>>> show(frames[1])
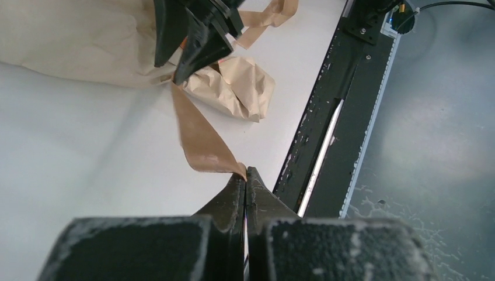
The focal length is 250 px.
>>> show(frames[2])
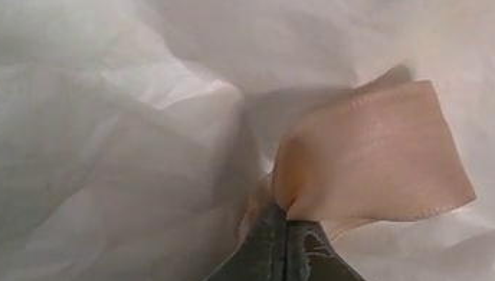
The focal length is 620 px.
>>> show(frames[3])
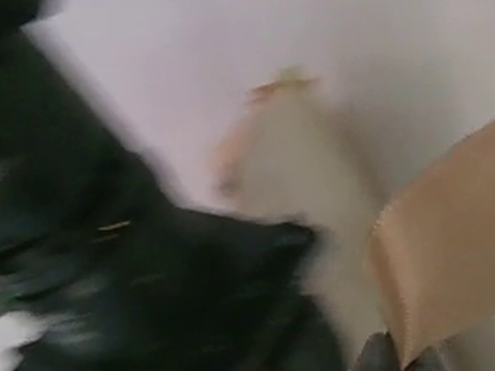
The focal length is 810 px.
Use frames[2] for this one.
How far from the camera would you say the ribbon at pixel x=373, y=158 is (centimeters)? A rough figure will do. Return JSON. {"result_cm": 14}
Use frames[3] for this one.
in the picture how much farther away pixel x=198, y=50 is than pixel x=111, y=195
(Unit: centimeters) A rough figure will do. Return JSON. {"result_cm": 46}
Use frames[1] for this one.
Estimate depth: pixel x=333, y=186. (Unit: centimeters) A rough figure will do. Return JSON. {"result_cm": 43}
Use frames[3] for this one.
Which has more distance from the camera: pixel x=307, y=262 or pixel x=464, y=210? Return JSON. {"result": "pixel x=307, y=262"}
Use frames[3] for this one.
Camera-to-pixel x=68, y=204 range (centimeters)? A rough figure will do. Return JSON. {"result_cm": 21}
